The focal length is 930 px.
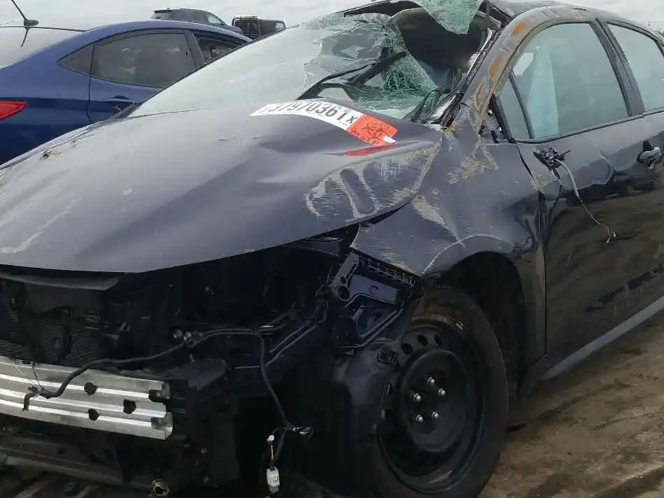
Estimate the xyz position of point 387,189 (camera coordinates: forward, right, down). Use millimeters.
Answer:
(2739, 165, -177)

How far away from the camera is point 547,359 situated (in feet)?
11.1

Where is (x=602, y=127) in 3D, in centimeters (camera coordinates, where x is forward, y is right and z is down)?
(380, 110, -50)

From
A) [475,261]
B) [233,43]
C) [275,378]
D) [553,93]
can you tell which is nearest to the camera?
[275,378]

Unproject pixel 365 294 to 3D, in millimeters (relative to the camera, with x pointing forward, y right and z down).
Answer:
(2569, 93, 127)

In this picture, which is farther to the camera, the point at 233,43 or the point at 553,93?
the point at 233,43

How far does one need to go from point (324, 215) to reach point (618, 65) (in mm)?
2171

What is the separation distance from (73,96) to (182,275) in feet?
11.3

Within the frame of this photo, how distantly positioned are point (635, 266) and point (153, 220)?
228 cm

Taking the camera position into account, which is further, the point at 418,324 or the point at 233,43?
the point at 233,43

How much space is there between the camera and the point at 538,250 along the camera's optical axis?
3180mm

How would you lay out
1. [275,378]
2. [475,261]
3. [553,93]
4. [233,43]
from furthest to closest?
[233,43] → [553,93] → [475,261] → [275,378]

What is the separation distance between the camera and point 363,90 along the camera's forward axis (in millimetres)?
3391

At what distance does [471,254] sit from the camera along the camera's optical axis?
281 cm

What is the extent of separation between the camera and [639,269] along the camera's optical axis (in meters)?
4.00

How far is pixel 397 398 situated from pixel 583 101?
173 centimetres

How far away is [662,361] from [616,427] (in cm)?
91

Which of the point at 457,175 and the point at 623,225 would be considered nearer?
the point at 457,175

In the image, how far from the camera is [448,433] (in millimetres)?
2932

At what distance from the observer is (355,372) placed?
8.33 feet

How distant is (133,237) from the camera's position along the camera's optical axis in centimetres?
249

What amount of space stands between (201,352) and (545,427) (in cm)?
182

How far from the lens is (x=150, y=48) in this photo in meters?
6.28
